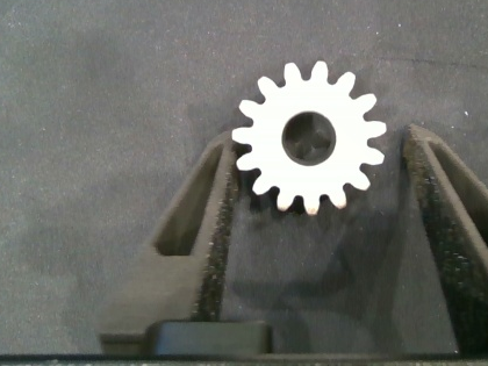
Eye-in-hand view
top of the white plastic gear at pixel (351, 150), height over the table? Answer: 2.8 centimeters
